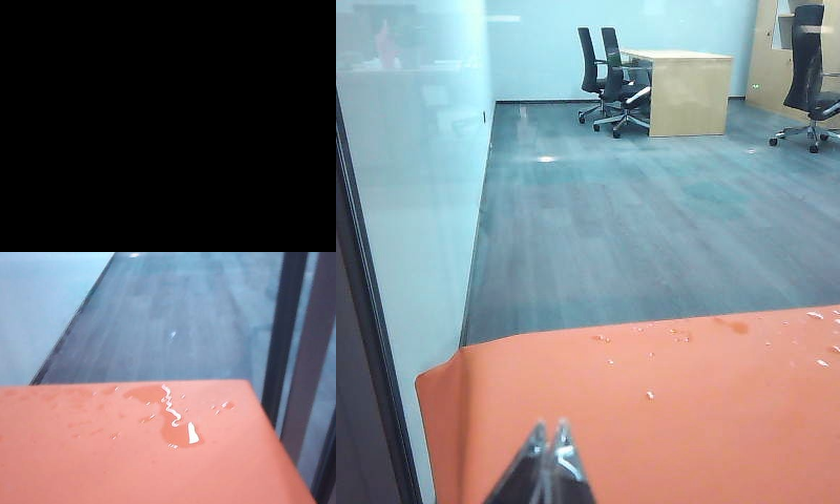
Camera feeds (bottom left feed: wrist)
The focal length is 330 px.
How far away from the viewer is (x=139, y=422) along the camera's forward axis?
0.423 meters

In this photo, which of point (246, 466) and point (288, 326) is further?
point (288, 326)

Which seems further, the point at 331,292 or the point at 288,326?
the point at 288,326

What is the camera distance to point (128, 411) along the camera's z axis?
0.444m

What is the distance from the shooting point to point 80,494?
0.337m

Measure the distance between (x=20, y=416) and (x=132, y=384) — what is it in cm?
15.8

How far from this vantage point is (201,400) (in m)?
0.456

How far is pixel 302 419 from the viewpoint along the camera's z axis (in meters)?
0.470

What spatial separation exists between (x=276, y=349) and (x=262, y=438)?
0.688ft

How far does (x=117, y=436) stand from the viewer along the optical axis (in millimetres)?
405

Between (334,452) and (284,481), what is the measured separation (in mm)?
305

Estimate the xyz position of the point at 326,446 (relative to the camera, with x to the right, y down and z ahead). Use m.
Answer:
(0.295, 0.128, 0.605)

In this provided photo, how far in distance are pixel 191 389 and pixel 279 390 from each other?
19.3cm

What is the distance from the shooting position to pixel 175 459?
1.205ft

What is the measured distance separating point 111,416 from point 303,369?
25.8cm

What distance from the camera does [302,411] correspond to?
0.463m

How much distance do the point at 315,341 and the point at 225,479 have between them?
7.92 inches

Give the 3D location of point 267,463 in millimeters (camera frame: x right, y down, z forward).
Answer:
(109, 93, 355)

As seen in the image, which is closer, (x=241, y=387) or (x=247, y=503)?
(x=247, y=503)

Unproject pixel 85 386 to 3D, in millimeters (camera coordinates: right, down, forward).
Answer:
(-123, 13, 499)

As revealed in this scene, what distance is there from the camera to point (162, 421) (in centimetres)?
42.3
